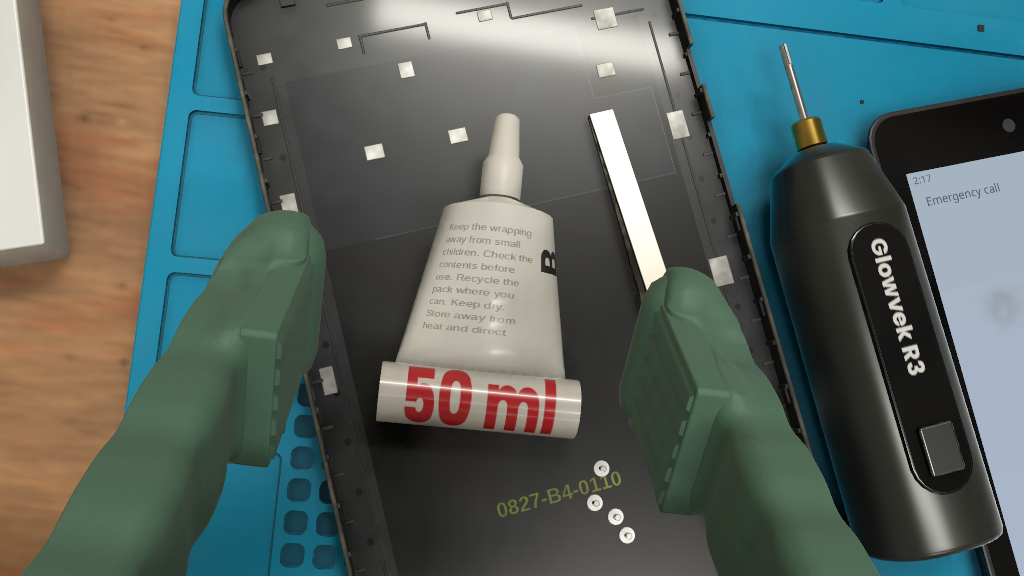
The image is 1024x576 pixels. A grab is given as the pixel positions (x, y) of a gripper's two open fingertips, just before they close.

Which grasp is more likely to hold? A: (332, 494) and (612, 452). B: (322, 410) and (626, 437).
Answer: B

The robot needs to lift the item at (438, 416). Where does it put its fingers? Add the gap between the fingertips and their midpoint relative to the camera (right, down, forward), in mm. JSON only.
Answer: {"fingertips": [[466, 487], [500, 169]], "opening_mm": 83, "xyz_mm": [-7, 9, 233]}

